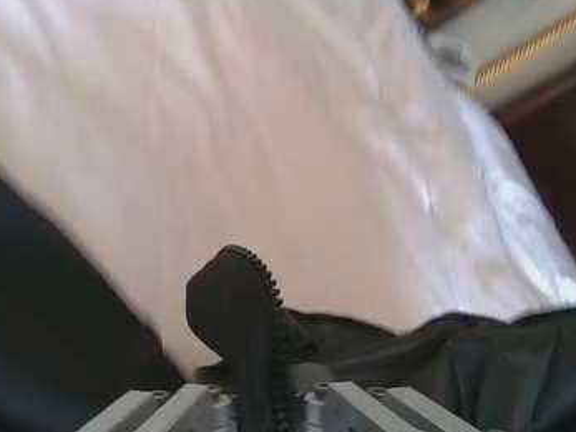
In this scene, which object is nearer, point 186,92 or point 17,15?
point 17,15

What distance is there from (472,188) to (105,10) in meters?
0.80

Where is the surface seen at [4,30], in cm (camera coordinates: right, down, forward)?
(-16.9, -11.1, 37.6)

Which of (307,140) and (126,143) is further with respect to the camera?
(307,140)

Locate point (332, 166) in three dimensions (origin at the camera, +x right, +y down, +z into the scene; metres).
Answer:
(0.049, -0.055, 0.756)

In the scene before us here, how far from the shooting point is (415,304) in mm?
746

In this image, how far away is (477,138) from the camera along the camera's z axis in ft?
6.26

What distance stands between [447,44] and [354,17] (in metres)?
1.03

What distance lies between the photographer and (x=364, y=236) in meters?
0.72

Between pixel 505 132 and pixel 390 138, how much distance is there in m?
1.46

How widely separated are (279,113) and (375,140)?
0.947 feet

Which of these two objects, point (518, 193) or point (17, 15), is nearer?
point (17, 15)

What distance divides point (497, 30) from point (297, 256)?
2.36 m

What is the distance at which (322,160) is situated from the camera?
0.74m

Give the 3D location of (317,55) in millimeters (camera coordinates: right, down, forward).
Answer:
(43, -239, 992)

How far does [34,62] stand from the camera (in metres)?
0.39

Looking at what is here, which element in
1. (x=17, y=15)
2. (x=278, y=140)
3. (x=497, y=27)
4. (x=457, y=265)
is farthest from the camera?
(x=497, y=27)

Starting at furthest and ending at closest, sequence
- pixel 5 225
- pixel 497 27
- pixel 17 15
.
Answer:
pixel 497 27 > pixel 17 15 > pixel 5 225

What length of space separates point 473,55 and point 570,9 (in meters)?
0.36

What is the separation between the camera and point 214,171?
0.52 m

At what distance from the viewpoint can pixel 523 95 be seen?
235.6 centimetres

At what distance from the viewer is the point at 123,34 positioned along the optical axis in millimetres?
488

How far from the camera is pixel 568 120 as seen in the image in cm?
223.0
